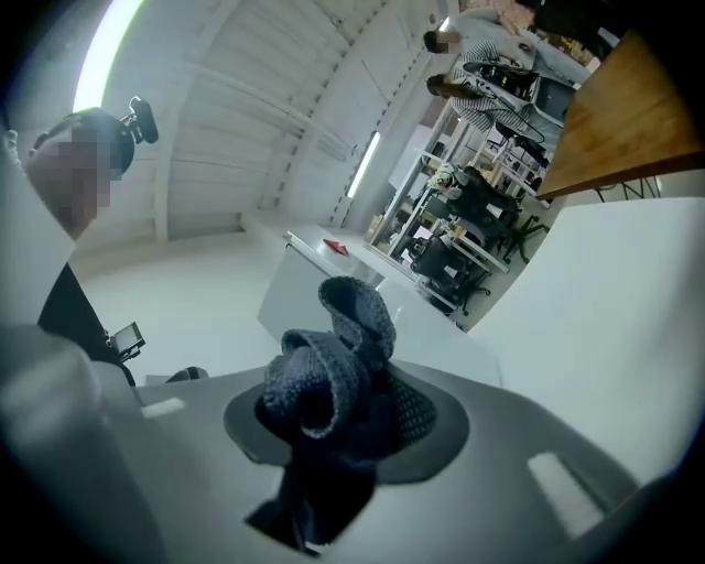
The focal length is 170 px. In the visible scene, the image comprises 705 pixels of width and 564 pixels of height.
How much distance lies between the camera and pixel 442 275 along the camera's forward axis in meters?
1.781

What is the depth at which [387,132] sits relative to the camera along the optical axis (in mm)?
2557

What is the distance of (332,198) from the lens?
2961 millimetres

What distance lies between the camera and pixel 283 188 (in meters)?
1.967

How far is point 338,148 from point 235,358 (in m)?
2.877

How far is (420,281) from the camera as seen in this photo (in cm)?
224.9

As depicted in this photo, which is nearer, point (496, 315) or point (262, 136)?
point (496, 315)

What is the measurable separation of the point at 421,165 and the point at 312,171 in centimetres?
189.9

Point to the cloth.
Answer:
[329,369]

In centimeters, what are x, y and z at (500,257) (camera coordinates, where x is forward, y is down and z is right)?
(165.1, -24.2, 183.9)

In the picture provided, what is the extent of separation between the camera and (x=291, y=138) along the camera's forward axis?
1.545 meters

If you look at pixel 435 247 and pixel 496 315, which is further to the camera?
pixel 435 247

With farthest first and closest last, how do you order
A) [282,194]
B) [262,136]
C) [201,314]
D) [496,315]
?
[282,194], [262,136], [201,314], [496,315]

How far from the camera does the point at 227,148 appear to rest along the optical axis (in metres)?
1.094

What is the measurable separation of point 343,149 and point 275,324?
2.749 metres

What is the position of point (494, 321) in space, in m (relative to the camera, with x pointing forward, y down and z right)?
(0.302, 0.100, 0.320)

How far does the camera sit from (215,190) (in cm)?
126.0

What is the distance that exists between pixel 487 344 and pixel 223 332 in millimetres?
1144
